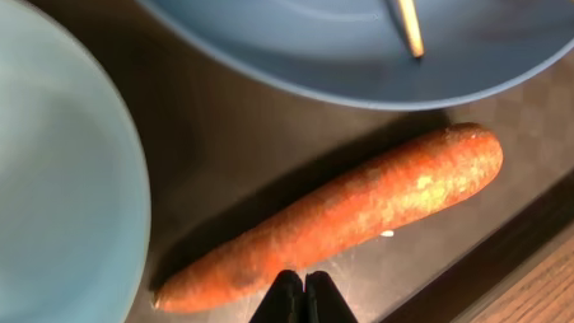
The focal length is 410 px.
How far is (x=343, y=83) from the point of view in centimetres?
13.3

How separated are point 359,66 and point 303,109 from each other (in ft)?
0.09

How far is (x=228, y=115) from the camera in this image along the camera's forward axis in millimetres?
156

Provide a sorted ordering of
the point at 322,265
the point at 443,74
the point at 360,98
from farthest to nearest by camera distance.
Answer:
1. the point at 322,265
2. the point at 443,74
3. the point at 360,98

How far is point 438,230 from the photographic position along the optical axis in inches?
6.71

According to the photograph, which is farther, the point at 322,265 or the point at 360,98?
the point at 322,265

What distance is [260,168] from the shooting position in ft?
0.52

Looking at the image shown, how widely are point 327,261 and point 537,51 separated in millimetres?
104

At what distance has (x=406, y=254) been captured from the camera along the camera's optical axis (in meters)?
0.17

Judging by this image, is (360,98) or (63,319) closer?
(360,98)

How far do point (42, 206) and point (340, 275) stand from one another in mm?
110

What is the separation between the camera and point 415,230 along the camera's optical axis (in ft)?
0.55

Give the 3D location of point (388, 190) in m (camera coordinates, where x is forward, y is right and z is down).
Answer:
(0.140, 0.035, 0.010)

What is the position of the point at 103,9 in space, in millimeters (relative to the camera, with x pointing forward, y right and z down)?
(148, -66, -55)

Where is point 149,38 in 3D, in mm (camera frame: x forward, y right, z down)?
(151, -50, -45)

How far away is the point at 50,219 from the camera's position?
0.474ft

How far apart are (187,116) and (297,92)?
5.8cm

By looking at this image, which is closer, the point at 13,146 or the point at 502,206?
the point at 13,146

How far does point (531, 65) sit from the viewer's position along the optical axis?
0.12m

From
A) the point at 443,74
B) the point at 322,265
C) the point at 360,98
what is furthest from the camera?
the point at 322,265

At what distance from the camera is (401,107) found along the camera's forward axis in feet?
0.38

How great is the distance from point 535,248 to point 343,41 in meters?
0.11

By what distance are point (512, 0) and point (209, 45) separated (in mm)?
132
